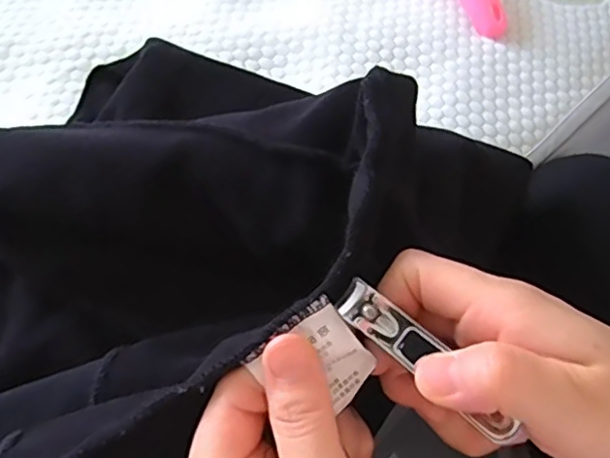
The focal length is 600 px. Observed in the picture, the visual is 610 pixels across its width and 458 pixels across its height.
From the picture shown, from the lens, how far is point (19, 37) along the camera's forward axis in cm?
50.0

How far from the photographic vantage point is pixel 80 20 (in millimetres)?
506

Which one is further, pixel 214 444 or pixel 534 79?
pixel 534 79

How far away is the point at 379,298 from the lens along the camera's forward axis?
0.210m

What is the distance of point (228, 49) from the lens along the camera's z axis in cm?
48.3

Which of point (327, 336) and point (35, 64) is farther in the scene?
point (35, 64)

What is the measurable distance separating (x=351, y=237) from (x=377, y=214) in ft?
0.069

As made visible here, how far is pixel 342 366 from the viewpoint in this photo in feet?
0.713

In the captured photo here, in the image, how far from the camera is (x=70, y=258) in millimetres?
337

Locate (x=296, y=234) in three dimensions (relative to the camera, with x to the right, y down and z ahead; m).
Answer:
(-0.003, 0.002, 0.307)

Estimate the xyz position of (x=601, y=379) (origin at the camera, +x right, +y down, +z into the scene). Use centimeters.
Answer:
(9.7, 5.0, 18.8)

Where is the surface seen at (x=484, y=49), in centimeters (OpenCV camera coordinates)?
(14.9, -14.9, 47.6)

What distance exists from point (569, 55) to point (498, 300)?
35.4 centimetres

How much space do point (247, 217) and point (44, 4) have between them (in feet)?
1.067

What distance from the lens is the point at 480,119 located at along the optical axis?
44.4cm

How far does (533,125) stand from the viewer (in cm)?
44.6

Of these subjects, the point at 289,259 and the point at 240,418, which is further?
the point at 289,259

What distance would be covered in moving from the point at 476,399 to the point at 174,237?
0.624 ft

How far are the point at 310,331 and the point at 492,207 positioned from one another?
16.6cm

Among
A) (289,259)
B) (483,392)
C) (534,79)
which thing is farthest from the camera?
(534,79)

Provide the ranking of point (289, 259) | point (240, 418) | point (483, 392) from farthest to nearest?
1. point (289, 259)
2. point (240, 418)
3. point (483, 392)

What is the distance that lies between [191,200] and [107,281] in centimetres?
6.4

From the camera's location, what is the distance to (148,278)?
1.090 ft
